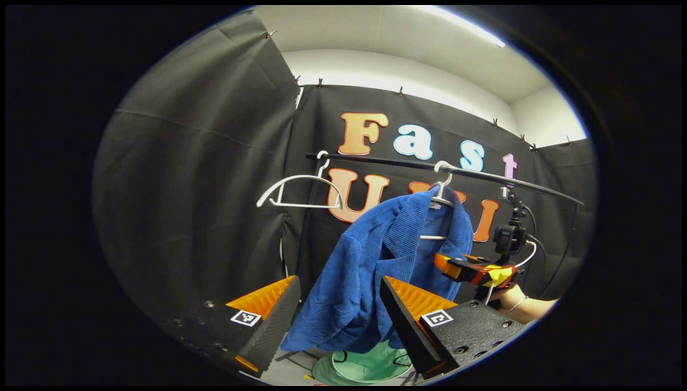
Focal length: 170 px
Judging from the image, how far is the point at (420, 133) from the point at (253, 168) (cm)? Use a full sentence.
Going straight from the point at (420, 133) to the point at (253, 168) covers 94.7 cm.
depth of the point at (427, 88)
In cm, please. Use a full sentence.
Looking through the camera, the point at (427, 88) is about 99.1 cm away.
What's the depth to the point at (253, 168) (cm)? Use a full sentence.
The distance from the camera to the point at (253, 168) is 69.2 cm.
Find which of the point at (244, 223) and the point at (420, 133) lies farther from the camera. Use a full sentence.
Looking at the point at (244, 223) and the point at (420, 133), the one further back is the point at (420, 133).
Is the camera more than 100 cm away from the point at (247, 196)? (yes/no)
no
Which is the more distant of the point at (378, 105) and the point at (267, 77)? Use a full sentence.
Of the point at (378, 105) and the point at (267, 77), the one sitting further away is the point at (378, 105).
